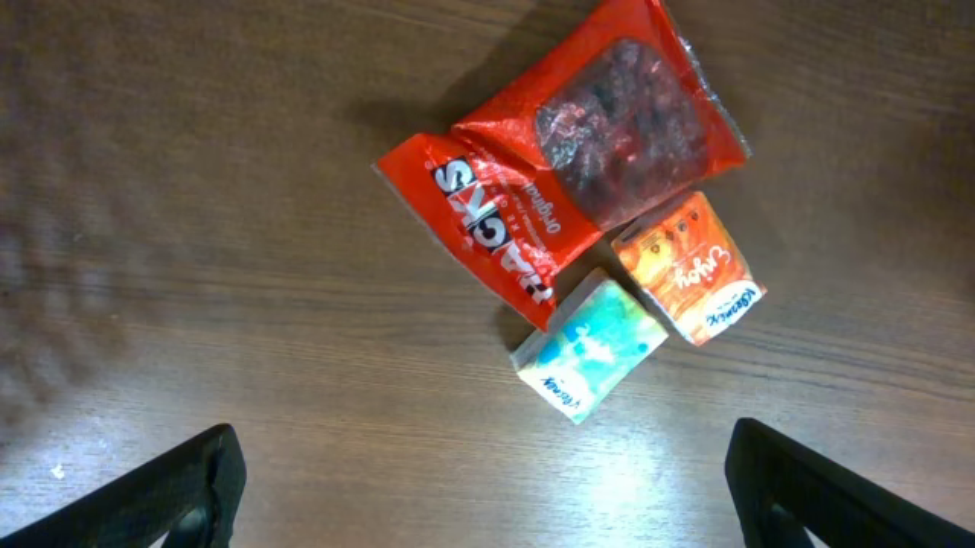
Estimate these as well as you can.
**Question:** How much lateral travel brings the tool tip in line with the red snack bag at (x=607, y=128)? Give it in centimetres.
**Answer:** Around 5.6 cm right.

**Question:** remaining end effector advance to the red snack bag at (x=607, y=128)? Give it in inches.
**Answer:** That'd be 6.6 in.

